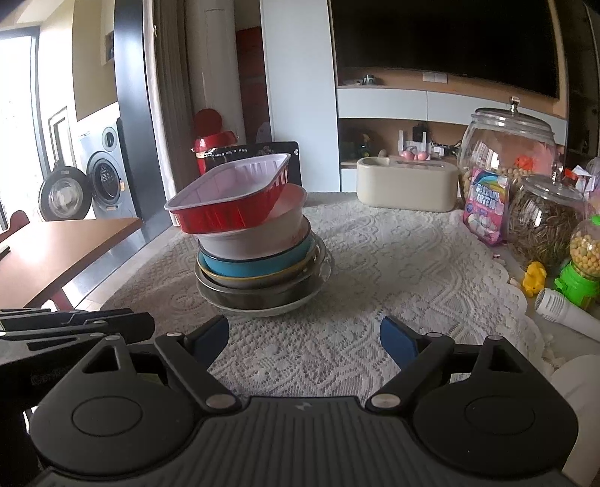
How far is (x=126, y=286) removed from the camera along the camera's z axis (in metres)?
0.415

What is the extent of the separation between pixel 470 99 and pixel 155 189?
85.75 inches

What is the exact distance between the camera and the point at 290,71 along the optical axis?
152.7 centimetres

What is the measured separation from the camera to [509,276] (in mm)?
362

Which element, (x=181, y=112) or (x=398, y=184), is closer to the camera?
(x=398, y=184)

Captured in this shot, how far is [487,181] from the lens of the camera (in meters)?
0.452

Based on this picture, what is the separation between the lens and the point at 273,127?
1.751m

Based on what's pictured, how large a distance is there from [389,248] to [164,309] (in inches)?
14.86

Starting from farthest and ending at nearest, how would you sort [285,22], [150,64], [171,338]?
[285,22] → [150,64] → [171,338]

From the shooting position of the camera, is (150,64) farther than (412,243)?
Yes

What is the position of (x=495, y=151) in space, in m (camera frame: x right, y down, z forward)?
(0.427, -0.226, 0.486)

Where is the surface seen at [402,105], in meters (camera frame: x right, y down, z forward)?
(0.619, -0.934, 1.510)

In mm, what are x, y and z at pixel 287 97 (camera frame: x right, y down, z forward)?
(-109, -1019, 1621)

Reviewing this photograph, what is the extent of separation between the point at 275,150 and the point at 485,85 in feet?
5.851

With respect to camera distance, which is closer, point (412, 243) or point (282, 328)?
point (282, 328)

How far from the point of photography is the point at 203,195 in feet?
1.072

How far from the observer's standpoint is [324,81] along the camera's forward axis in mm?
1519

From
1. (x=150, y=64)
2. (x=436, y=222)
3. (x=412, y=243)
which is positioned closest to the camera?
(x=412, y=243)

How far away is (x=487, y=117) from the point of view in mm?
476

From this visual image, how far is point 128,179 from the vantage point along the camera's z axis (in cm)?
165.3

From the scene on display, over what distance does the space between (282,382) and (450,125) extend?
2.165 metres

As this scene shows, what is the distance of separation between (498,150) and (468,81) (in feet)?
4.947

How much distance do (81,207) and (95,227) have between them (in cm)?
204.4
